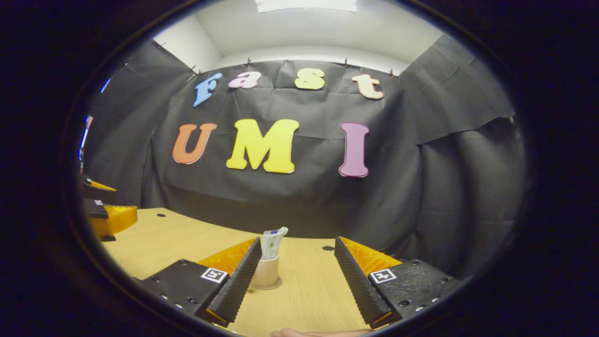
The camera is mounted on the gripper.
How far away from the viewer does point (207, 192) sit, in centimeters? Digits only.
67.9
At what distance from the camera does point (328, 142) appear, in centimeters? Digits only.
72.3
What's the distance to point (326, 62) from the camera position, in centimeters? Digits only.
88.7
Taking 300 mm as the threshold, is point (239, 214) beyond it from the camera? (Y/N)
Y
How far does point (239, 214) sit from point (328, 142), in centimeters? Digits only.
60.3
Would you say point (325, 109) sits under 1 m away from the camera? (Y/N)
Y
